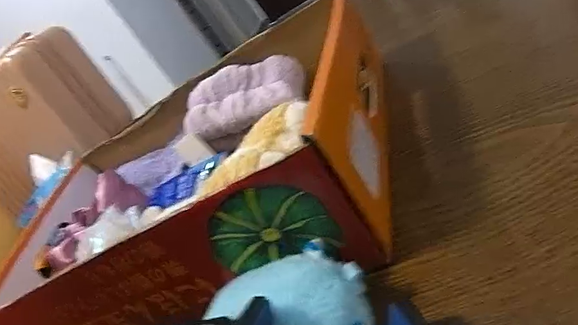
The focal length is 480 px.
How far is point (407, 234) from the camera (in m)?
0.22
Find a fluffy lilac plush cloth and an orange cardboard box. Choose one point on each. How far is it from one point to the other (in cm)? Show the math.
Fluffy lilac plush cloth: at (227, 103), depth ≈ 36.5 cm
Orange cardboard box: at (331, 193), depth ≈ 18.0 cm
Difference in the image plane ≈ 10.9 cm
Depth difference = 36.5 - 18.0 = 18.5 cm
Distance = sqrt(difference in the image plane^2 + depth difference^2) = sqrt(10.9^2 + 18.5^2) = 21.5 cm
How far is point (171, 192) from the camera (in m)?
0.34
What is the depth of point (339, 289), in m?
0.17
